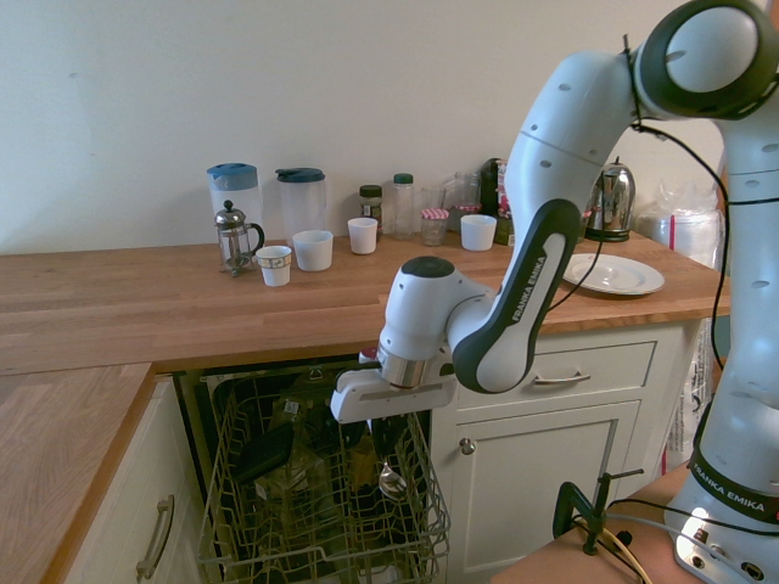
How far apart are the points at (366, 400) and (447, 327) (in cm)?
16.5
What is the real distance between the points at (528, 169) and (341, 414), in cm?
42.2
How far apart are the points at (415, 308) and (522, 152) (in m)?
0.24
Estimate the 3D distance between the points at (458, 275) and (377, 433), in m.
0.30
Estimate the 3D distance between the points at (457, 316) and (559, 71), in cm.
32.0
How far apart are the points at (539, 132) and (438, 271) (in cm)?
21.2
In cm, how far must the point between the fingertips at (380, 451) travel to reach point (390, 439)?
3.9
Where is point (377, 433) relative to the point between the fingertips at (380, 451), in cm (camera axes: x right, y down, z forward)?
-0.3, -4.1, -3.7
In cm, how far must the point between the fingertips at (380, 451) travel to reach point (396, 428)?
6.2
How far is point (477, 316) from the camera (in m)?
0.64
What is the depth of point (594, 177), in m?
0.57
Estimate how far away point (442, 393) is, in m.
0.79
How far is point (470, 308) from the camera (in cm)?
66.5
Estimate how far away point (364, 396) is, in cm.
71.8
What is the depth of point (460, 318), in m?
0.66
